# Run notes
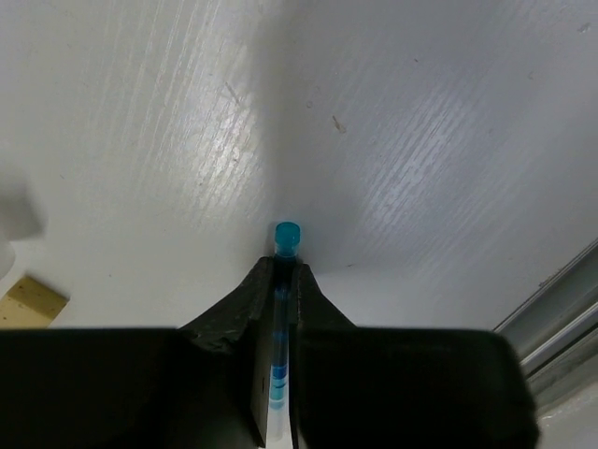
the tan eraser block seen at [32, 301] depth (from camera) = 158 millimeters
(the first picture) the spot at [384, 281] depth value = 155 millimeters
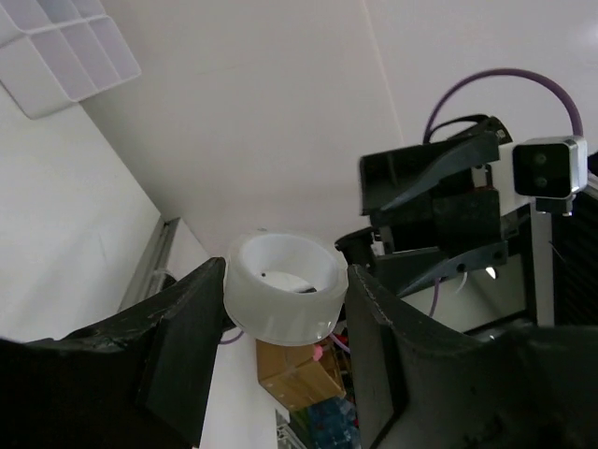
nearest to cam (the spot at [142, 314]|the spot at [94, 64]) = the spot at [142, 314]
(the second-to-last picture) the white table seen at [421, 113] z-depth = 116 millimeters
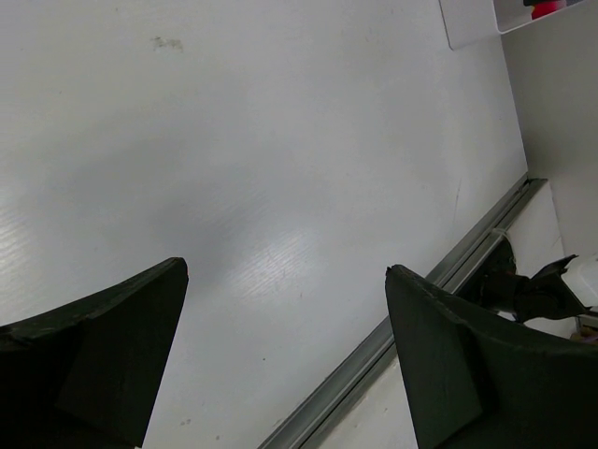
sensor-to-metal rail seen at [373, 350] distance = 478 millimeters
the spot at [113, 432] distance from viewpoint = 93 millimeters
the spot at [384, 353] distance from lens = 493 millimeters
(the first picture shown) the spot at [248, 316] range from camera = 87 millimeters
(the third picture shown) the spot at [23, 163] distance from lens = 258 millimeters
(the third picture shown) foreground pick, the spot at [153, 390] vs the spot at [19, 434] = the spot at [19, 434]
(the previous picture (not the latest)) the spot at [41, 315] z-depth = 415 millimeters
